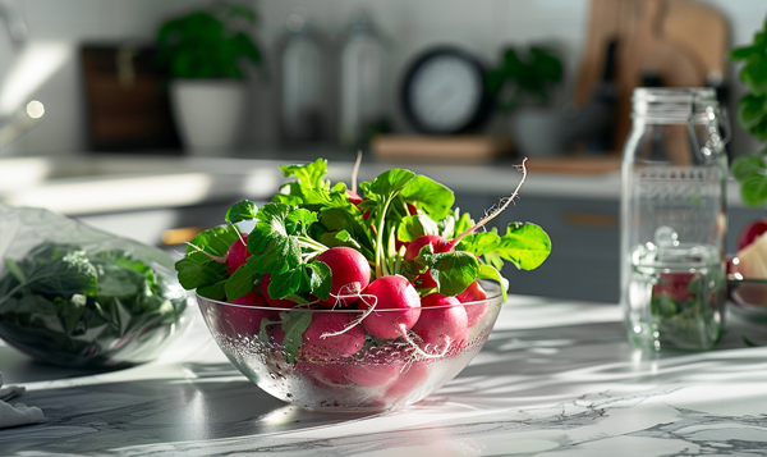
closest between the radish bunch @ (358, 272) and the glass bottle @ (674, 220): the radish bunch
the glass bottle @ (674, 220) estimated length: 20.2 centimetres
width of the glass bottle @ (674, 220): 8.1 centimetres
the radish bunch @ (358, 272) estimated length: 22.4 centimetres
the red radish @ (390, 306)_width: 3.8 centimetres
